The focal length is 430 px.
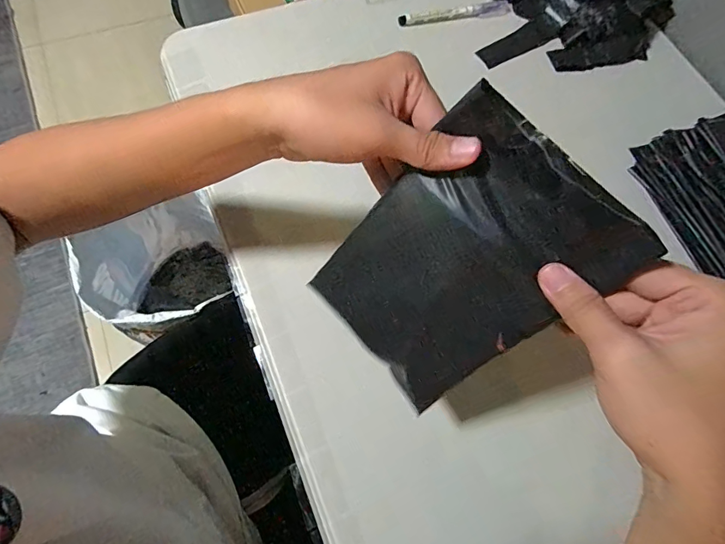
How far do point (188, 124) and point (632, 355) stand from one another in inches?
10.70

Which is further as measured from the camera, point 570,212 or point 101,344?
point 101,344

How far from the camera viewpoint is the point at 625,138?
49.7cm

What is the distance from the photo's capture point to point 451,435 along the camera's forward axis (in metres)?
0.365

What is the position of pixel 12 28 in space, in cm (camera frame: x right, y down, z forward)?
(-116.5, -80.8, 134.2)

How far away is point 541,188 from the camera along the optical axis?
24.1cm

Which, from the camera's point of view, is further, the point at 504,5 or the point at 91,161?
the point at 504,5

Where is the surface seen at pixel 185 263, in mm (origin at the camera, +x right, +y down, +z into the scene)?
(-452, -22, 1051)

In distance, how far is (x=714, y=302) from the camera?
0.201m

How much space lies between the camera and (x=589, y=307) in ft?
0.734

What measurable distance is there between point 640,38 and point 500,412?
0.481 meters

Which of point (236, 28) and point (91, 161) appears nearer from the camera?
point (91, 161)

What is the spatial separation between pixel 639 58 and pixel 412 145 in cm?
47.0

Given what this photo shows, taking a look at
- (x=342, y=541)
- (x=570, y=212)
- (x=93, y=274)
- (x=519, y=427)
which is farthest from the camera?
(x=93, y=274)

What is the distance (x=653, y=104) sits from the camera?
51.9 centimetres

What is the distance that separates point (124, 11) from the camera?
150.4cm

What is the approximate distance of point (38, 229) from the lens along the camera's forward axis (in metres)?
0.313

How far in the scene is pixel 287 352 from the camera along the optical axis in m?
0.366

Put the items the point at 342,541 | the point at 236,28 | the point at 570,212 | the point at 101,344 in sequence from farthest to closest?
the point at 101,344
the point at 236,28
the point at 342,541
the point at 570,212

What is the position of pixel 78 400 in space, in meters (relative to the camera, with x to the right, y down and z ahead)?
(-0.325, 0.147, 0.463)

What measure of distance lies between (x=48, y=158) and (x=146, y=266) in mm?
614

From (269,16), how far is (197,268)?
0.685 meters

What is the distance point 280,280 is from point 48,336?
98.5cm
